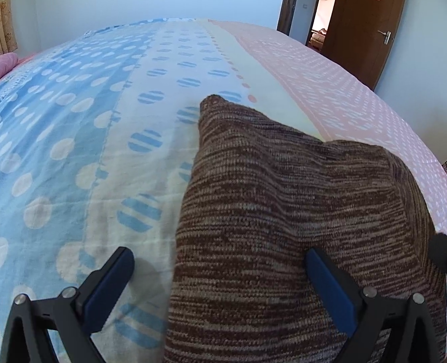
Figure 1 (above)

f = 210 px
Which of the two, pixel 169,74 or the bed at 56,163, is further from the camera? pixel 169,74
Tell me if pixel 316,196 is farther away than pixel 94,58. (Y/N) N.
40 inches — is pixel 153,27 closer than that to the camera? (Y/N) Y.
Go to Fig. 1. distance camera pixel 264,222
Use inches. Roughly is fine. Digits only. 4
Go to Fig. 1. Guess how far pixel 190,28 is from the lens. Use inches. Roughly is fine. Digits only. 22
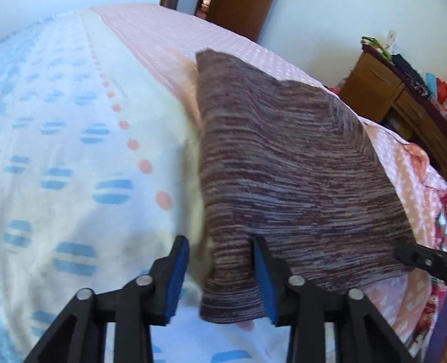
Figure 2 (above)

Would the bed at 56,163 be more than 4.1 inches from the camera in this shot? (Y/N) Y.
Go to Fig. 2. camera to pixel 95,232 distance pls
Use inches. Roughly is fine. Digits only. 5
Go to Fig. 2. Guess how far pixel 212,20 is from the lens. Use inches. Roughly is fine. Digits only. 82
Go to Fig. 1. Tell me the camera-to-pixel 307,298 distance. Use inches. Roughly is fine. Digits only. 3
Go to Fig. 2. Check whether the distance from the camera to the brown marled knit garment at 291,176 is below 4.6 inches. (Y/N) N.
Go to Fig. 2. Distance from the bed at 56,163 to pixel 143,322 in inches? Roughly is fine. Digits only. 6
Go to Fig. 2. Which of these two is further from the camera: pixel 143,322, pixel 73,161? pixel 73,161
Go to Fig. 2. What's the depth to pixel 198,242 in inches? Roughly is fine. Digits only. 5
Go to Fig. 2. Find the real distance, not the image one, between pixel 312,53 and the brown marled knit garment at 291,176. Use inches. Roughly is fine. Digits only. 79
